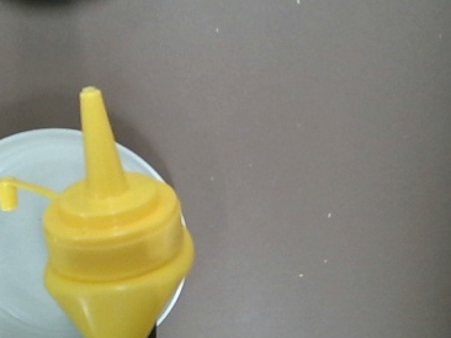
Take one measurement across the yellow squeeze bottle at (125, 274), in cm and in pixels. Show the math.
True span ≈ 3.8 cm
Opposite edges: (44, 276), (186, 273)
Span in the image = √((186 - 44)² + (276 - 273)²) = 142 px
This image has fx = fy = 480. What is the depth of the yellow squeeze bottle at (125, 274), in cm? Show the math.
Depth = focal length × true span / span in the image = 480 × 3.8 / 142 = 12.8 cm
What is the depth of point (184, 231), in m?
0.14
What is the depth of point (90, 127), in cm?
12.6
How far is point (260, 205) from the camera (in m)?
0.39
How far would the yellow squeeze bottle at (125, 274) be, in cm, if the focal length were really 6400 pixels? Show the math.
Depth = focal length × true span / span in the image = 6400 × 3.8 / 142 = 171.3 cm
